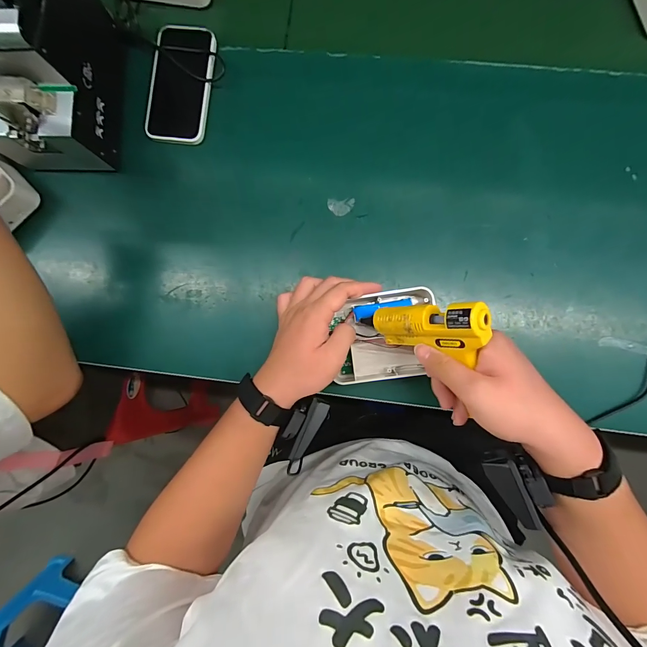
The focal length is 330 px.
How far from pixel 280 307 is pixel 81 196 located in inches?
12.96

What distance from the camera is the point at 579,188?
41.3cm

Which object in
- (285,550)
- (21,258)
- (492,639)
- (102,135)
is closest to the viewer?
(492,639)

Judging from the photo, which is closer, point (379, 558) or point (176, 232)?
point (379, 558)

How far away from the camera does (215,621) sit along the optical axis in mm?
218

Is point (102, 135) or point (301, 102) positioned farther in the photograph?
point (301, 102)

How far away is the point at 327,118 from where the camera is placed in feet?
1.507

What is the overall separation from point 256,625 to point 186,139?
505 mm

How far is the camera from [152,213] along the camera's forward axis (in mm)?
488

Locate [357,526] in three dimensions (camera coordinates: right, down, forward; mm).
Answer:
(31, 183, 300)

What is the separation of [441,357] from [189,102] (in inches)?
17.29

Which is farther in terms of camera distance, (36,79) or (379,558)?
(36,79)

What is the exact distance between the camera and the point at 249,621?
215 millimetres

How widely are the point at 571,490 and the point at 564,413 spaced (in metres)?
0.062

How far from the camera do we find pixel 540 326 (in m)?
0.409

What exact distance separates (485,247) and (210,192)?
377mm

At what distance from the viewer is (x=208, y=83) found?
43.1cm

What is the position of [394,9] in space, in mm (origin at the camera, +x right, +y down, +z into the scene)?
(146, -648, 690)

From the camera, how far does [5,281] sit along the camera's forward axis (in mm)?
316

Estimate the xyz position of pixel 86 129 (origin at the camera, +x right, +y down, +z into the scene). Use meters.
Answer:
(-0.273, -0.224, 0.385)

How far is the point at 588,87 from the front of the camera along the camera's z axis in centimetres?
41.2

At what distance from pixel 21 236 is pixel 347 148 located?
1.491ft

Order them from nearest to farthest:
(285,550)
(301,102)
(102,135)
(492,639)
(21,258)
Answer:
(492,639) < (285,550) < (21,258) < (102,135) < (301,102)
